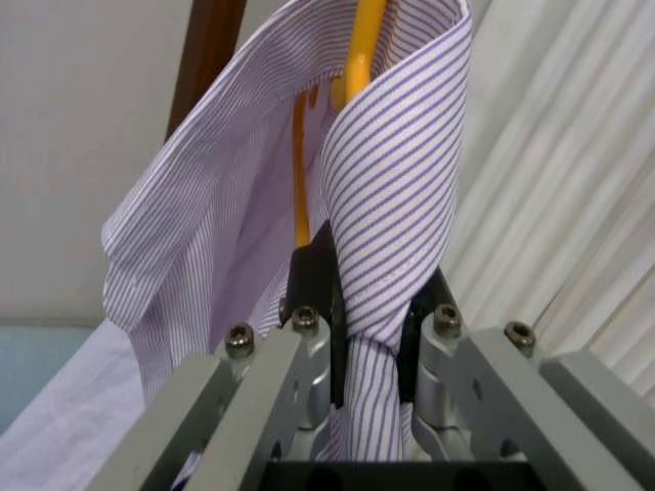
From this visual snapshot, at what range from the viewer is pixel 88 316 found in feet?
1.548

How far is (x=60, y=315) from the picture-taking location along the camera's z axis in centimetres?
45.0

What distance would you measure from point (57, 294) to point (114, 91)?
0.220 metres

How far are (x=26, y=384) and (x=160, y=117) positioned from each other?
1.081 ft

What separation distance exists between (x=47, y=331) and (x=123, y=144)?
0.744ft

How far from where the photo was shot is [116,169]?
41.4cm

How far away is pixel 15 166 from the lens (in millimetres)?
359

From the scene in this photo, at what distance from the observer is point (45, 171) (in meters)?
0.375

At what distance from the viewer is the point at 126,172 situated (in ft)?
1.385

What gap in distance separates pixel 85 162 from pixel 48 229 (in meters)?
0.078

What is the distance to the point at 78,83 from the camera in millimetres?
361

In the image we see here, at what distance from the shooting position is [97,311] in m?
0.478

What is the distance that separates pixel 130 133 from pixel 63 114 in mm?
66

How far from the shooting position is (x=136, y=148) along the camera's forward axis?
419mm

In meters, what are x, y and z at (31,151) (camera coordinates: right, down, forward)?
(-0.323, -0.079, 0.361)

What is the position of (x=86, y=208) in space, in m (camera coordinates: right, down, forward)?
(-0.299, -0.038, 0.413)

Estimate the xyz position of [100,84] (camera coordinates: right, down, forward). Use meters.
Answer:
(-0.254, -0.139, 0.373)

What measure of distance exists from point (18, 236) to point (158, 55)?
228 millimetres
